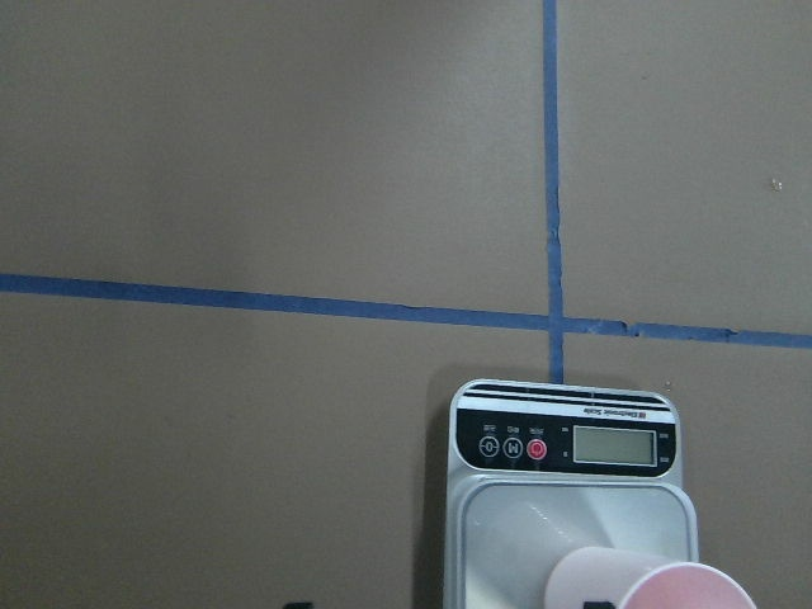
the display depth (from camera) - 35.9 centimeters.
the display width estimate - 2.1 centimeters.
